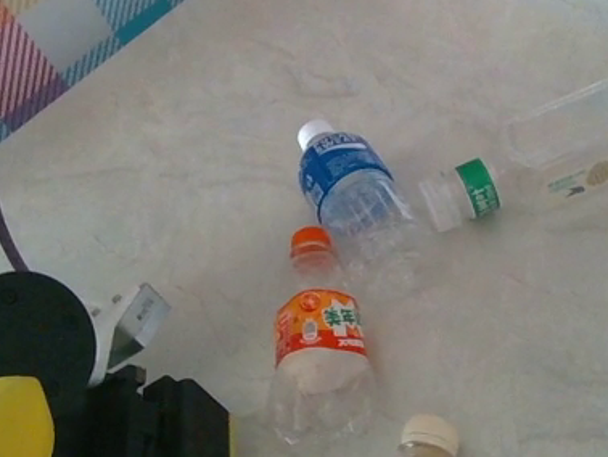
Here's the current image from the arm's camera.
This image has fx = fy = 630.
The spot at (293, 118) has a depth from the camera of 23.3 inches.
From the spot at (71, 343) to the spot at (581, 327) it is 11.7 inches.
Looking through the camera, the spot at (71, 343) is about 10.2 inches away.
Judging by eye, the spot at (328, 235) is 18.3 inches from the camera.
